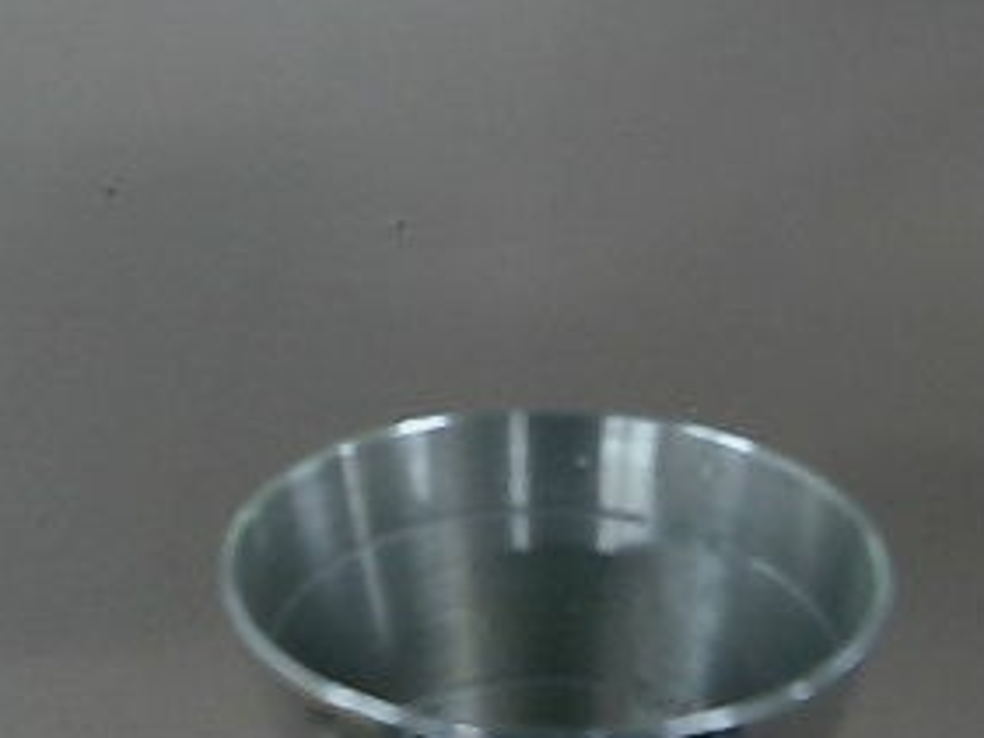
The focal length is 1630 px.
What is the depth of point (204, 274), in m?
0.480
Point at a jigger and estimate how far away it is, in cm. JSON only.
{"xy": [562, 641], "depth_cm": 14.3}
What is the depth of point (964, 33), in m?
0.547
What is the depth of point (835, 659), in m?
0.113
